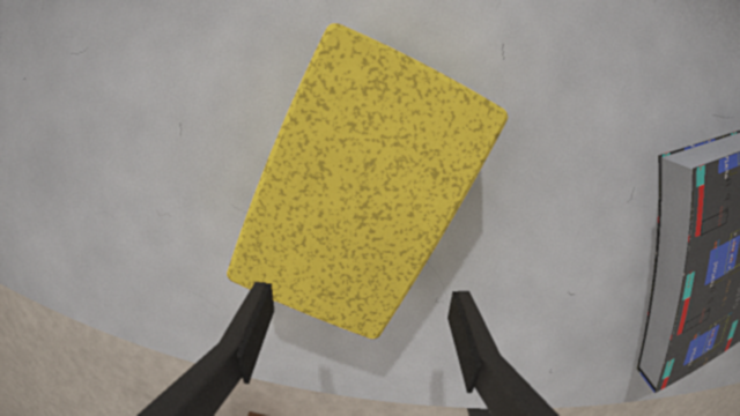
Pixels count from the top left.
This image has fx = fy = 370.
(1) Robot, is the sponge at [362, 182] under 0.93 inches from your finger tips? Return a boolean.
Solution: false
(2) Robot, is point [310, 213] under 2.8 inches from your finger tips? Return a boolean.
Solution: true
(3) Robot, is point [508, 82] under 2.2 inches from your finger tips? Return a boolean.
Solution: false
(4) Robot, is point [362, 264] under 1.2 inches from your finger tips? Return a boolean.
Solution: true
